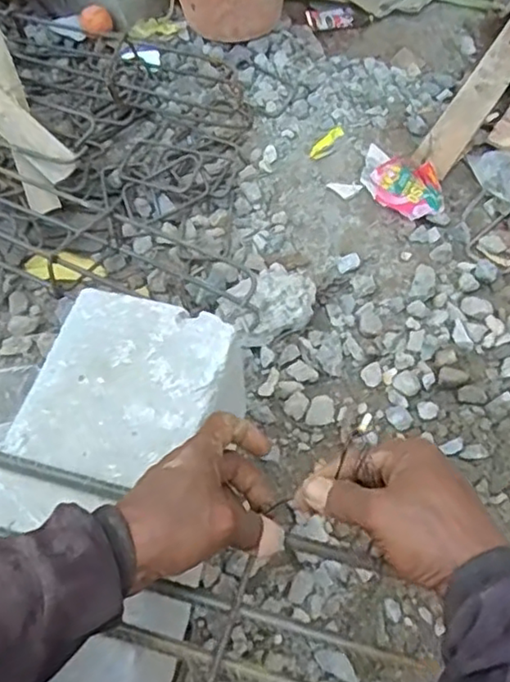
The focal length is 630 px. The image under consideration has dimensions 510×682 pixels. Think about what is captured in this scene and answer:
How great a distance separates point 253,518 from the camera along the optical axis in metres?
0.43

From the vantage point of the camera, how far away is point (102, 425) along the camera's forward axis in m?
0.52

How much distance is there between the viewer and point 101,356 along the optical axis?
0.55 m

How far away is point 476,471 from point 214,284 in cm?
38.3

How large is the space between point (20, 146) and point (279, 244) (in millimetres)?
375

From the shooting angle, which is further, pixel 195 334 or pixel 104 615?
pixel 195 334

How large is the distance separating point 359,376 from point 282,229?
23.9cm

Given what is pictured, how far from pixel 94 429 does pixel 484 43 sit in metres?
0.91

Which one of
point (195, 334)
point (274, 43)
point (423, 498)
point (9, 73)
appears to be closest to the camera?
point (423, 498)

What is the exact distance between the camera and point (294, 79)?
960mm

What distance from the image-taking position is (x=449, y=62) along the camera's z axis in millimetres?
1011

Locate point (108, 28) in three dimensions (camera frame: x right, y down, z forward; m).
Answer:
(-0.234, -0.497, 0.979)

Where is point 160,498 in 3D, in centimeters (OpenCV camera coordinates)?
(-5.5, 9.3, 39.2)

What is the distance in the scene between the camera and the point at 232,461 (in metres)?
0.47

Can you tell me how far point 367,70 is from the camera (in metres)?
1.00

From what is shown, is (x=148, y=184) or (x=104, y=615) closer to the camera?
(x=104, y=615)

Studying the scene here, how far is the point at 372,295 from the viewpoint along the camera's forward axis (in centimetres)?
79.4

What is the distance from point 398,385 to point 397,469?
0.36 metres

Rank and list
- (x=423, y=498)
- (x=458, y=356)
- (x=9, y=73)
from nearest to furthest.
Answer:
(x=423, y=498) → (x=458, y=356) → (x=9, y=73)

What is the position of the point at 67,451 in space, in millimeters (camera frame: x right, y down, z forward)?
(-143, 83, 506)

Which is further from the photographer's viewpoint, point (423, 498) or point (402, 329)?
point (402, 329)

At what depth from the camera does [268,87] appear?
957 mm

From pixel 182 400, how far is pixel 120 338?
8.0 cm
